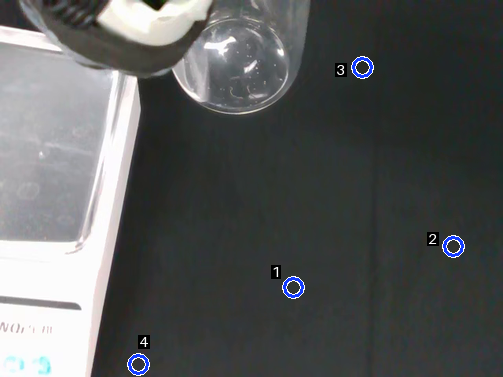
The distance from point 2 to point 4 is 0.273 m.
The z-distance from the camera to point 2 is 0.413 m.
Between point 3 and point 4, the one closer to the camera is point 4.
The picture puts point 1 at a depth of 0.378 m.
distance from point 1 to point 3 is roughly 0.223 m
